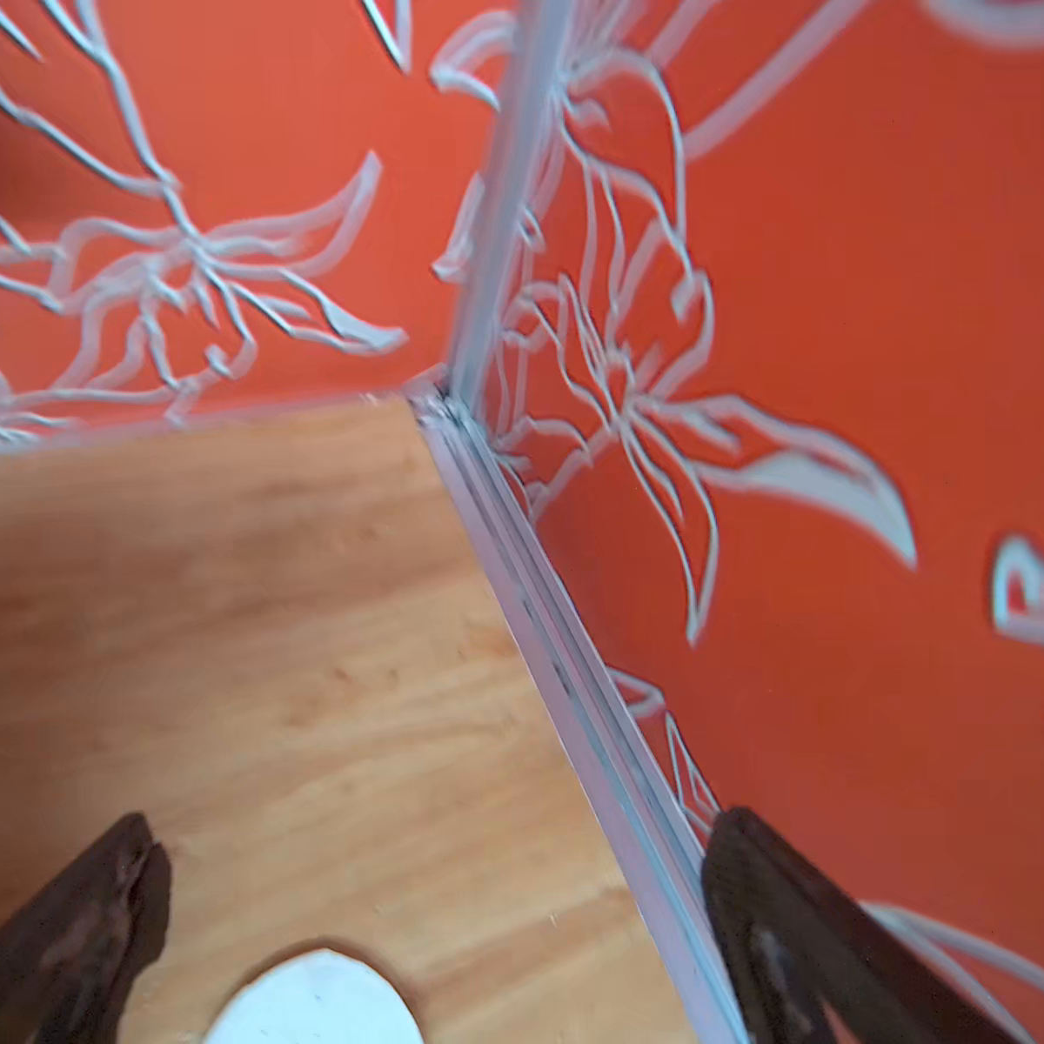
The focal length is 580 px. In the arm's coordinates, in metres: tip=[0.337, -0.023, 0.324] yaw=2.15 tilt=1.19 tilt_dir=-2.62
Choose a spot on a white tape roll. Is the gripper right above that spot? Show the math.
White tape roll: at (317, 999)
Going straight down, the gripper lands at: (364, 995)
Offset right in the picture ≈ -0.025 m
Offset up in the picture ≈ -0.002 m
Picture right, in the arm's axes = (cos(yaw), sin(yaw)) = (cos(2.15), sin(2.15)) = (-0.547, 0.837)
Picture up, in the arm's axes = (-sin(yaw), cos(yaw)) = (-0.837, -0.547)
Move = offset right × picture right + offset up × picture up = -0.025 × (-0.547, 0.837) + (-0.002) × (-0.837, -0.547) = (0.015, -0.020) m
New position = tip + move = (0.337, -0.023) + (0.015, -0.020) = (0.352, -0.043) m
Distance to move = √(0.015² + (-0.020)²) = 0.025 m
Lined up (within 0.02 m)? 0.025 ≥ 0.02, so no
